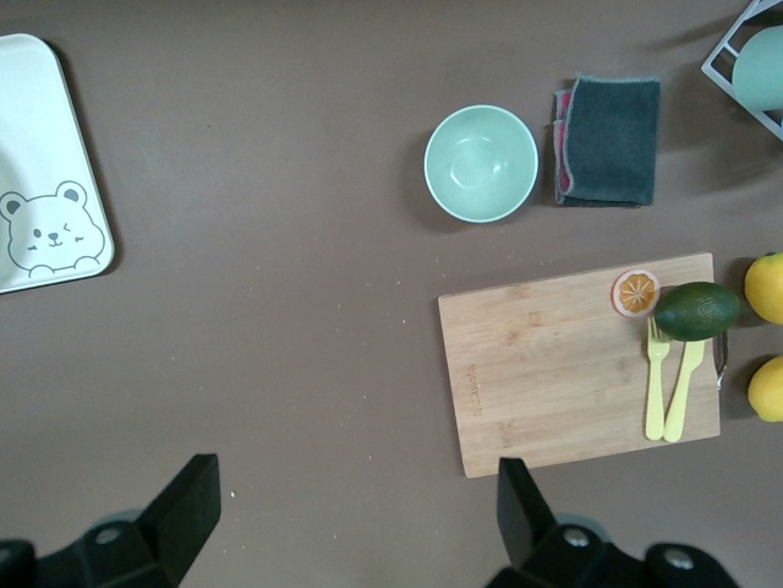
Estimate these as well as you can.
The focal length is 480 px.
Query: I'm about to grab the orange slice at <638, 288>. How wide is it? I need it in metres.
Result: Somewhere near 0.057 metres.
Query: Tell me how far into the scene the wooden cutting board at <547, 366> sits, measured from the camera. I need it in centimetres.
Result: About 57.6 centimetres.
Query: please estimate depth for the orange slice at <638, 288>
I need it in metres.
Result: The depth is 0.556 metres.
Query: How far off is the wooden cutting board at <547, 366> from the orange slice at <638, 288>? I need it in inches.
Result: 5.5 inches
